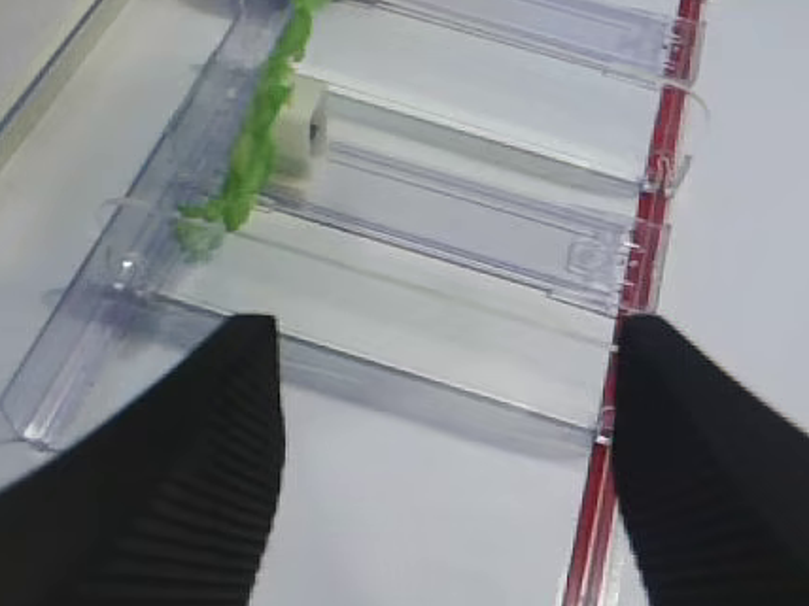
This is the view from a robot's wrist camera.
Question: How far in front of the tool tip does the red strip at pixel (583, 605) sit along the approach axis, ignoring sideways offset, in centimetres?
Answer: 9.8 centimetres

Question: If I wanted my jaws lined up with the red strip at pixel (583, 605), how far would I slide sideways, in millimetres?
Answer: 38 millimetres to the right

